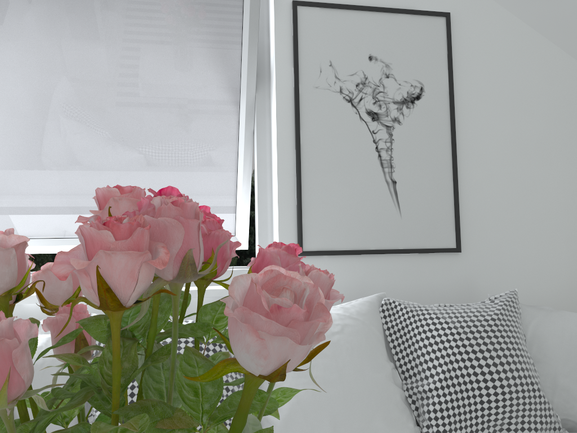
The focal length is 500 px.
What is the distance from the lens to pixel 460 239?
2162 mm

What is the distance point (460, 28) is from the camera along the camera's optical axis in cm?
226

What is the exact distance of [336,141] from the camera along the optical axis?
6.87ft

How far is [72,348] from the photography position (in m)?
0.49

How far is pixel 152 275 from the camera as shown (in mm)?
322

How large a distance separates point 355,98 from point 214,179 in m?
0.75

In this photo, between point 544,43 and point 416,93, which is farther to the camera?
point 544,43

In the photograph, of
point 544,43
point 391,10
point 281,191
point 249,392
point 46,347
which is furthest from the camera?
point 544,43

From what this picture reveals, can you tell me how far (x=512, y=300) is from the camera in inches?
69.0

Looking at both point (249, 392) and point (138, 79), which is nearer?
point (249, 392)

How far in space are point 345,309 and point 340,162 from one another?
0.68 metres

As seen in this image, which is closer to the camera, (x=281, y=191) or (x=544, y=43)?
(x=281, y=191)

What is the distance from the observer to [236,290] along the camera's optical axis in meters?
0.27

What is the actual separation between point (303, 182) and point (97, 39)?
40.0 inches

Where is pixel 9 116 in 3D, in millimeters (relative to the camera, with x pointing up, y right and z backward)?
(417, -1163, -2085)

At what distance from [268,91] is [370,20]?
0.54m

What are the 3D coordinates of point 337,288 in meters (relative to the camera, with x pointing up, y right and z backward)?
(-0.30, 0.20, -2.06)

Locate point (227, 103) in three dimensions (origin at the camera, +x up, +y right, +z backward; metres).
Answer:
(0.50, -0.27, -2.22)

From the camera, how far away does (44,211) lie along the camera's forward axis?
2286 mm

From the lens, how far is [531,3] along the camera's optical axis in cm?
220

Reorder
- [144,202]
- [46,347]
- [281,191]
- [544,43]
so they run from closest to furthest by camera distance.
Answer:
[144,202] < [46,347] < [281,191] < [544,43]

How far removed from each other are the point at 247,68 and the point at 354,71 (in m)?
0.46

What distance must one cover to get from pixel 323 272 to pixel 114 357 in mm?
168
